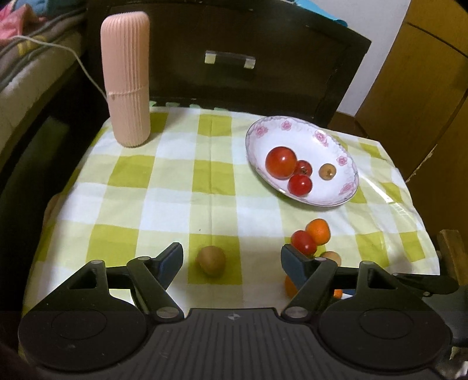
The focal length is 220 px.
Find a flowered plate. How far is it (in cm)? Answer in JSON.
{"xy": [312, 145], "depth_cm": 35.9}
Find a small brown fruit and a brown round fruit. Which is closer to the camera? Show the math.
Small brown fruit: pixel (210, 257), depth ≈ 20.3 cm
Brown round fruit: pixel (327, 170), depth ≈ 30.6 cm
Comparison: 20.3 < 30.6
Answer: small brown fruit
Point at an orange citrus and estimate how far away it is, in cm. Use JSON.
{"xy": [317, 229], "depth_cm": 24.5}
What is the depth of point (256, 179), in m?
0.303
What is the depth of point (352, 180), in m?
0.301
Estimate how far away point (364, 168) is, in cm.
36.7
